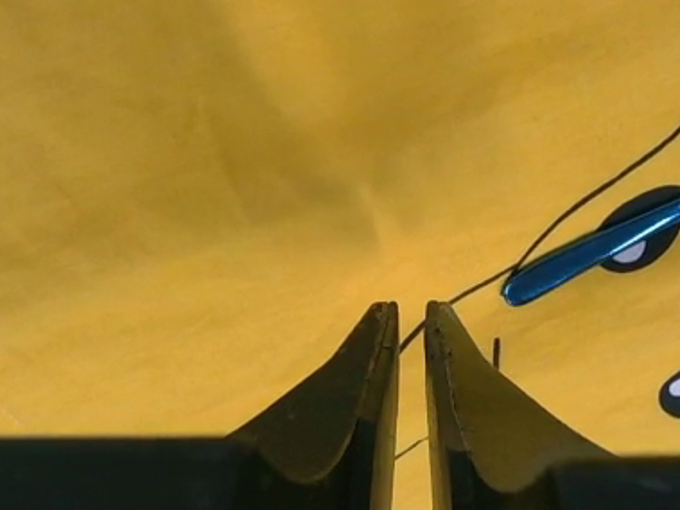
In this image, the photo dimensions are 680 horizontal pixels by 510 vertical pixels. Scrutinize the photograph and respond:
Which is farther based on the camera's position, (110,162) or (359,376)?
(110,162)

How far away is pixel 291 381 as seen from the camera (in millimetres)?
195

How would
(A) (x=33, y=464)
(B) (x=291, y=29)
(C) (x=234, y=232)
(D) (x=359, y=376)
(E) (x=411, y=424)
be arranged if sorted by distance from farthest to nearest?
1. (E) (x=411, y=424)
2. (C) (x=234, y=232)
3. (B) (x=291, y=29)
4. (D) (x=359, y=376)
5. (A) (x=33, y=464)

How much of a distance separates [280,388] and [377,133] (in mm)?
83

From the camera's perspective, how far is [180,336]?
0.591ft

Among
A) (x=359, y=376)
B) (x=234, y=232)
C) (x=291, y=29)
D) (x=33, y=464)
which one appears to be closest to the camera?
(x=33, y=464)

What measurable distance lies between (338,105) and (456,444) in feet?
0.278

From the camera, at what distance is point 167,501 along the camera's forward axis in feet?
0.111

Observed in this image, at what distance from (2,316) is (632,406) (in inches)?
7.25

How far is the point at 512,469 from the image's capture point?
0.039 metres

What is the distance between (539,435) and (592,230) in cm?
10.5

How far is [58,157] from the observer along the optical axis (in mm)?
145

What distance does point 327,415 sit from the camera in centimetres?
8.8

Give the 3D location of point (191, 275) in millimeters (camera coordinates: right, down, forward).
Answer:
(-34, 5, 168)

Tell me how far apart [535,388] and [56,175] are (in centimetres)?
14.3

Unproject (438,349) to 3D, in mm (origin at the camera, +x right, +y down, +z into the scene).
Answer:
(16, 15, 115)

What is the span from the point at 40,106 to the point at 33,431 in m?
0.099

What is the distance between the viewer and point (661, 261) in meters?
0.180

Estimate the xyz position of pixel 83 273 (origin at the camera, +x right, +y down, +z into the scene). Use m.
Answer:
(-0.058, 0.004, 0.165)

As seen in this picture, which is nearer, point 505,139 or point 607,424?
point 505,139

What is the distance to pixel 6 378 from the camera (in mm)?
184

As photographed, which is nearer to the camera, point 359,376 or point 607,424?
point 359,376

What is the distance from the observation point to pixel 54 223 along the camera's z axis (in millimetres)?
155
